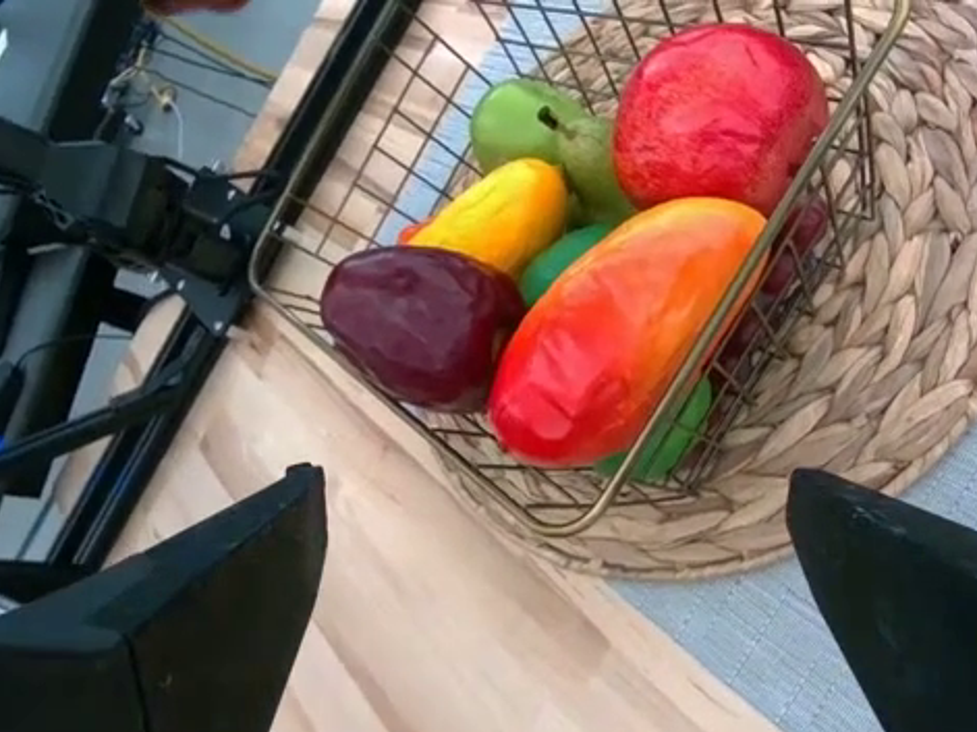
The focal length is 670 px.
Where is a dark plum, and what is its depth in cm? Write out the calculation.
Position in the image: (420, 307)
Edges: (386, 390), (444, 252)
Apparent size = sqrt((444 - 386)**2 + (390 - 252)**2) = 150 px
True size ~ 6.1 cm
Depth = focal length * true size / apparent size = 670 * 6.1 / 150 = 27.2 cm
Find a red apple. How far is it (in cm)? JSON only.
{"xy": [724, 102], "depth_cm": 24.3}
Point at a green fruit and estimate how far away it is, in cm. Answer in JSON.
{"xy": [513, 135], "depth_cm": 36.5}
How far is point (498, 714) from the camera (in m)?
0.371
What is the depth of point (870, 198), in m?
0.319
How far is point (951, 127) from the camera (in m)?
0.310
